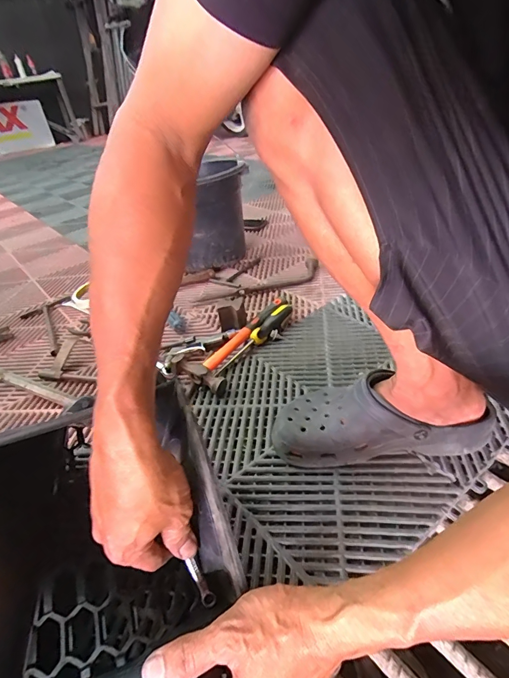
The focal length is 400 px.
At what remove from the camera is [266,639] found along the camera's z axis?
26.4 centimetres

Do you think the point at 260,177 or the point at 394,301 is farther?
the point at 260,177

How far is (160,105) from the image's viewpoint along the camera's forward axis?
0.871 feet

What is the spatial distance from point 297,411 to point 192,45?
0.396 m

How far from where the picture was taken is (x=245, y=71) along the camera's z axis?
23.7 centimetres

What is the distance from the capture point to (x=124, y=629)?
37.8cm

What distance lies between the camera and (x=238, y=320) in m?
0.748

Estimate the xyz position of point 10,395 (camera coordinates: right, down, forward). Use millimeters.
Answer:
(-447, 103, 724)

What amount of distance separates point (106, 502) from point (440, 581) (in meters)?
0.230

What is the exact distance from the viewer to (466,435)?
0.463m

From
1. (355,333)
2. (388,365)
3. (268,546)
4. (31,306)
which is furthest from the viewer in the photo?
(31,306)

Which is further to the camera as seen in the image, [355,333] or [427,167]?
[355,333]

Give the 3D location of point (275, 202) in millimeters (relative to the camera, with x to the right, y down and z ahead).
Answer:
(81, -536, 1552)

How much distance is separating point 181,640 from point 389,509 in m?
0.259

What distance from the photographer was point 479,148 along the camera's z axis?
25.1cm

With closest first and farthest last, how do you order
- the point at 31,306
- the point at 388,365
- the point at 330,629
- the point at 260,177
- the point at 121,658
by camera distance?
the point at 330,629, the point at 121,658, the point at 388,365, the point at 31,306, the point at 260,177

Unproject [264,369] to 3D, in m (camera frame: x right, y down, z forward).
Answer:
(0.017, 0.052, 0.670)

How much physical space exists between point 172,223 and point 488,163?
216mm

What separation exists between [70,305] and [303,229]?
0.811 m

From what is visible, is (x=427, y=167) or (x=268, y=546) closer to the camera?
(x=427, y=167)

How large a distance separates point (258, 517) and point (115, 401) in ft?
0.850

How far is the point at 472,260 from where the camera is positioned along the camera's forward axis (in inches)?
11.23

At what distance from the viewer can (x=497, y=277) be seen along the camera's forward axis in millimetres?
283
